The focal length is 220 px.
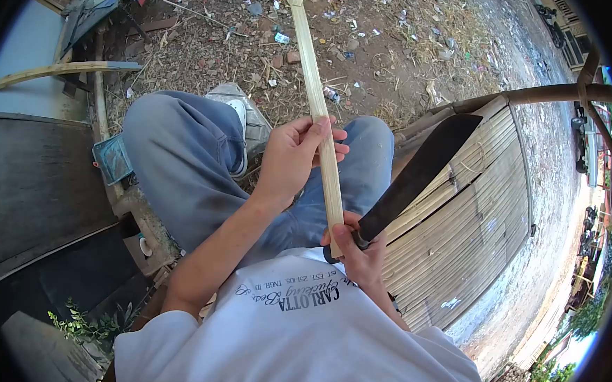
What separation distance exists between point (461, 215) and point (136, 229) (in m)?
1.647

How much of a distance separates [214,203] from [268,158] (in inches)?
4.48

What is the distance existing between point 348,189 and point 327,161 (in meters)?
0.175

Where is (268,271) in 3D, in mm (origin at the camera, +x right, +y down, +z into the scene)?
(-59, 129, 323)

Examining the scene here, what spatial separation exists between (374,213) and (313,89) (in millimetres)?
172

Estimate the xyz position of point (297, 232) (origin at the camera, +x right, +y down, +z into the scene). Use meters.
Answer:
(-0.015, 0.075, 0.388)

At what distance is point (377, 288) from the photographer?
11.24 inches

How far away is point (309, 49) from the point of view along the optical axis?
9.98 inches

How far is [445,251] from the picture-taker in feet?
1.928

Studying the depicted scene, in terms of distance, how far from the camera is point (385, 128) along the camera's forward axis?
48.7 cm

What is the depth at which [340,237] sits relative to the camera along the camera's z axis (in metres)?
0.259

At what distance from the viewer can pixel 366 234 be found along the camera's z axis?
0.252 metres

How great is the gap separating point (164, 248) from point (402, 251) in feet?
3.879

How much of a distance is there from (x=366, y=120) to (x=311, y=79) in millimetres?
261

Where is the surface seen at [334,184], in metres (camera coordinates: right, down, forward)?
(0.035, -0.008, 0.265)

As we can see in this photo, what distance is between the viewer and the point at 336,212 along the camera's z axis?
0.267m

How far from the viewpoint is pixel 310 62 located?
0.254m

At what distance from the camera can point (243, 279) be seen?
291 millimetres
